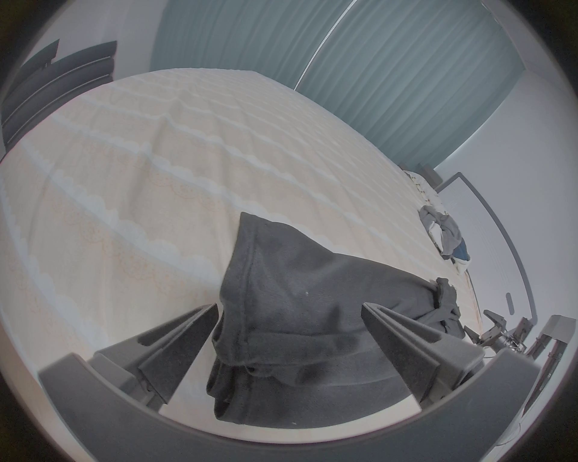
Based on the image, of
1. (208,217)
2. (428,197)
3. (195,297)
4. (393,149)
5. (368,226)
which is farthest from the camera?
(393,149)

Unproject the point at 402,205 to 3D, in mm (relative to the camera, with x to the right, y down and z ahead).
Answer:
(386, -87, 456)

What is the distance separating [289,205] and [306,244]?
2.14 inches

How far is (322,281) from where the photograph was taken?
14.2 centimetres

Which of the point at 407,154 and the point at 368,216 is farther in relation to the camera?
the point at 407,154

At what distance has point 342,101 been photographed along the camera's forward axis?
1094 mm

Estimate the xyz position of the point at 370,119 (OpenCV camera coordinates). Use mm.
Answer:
(764, -1042, 1165)

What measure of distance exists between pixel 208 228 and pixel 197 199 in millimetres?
32

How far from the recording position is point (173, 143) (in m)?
0.146

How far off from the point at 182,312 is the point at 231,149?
193 millimetres

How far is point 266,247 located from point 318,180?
166 mm

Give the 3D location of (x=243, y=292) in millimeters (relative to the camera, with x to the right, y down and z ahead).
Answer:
(-32, 44, 106)

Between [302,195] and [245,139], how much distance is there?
0.413ft

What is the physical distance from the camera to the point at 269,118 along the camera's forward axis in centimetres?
30.9

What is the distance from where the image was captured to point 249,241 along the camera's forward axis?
13.2cm

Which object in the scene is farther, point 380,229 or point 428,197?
point 428,197

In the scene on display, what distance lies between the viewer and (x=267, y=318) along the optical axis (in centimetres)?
10.2

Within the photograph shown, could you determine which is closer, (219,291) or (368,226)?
(219,291)

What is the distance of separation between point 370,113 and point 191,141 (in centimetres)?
162.4

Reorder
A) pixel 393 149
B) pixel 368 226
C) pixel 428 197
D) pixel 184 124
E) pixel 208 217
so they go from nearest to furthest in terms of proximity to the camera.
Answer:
1. pixel 208 217
2. pixel 184 124
3. pixel 368 226
4. pixel 428 197
5. pixel 393 149

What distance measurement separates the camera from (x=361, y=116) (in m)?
1.163

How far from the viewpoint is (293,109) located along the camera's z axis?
456mm

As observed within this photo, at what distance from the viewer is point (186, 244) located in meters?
0.106
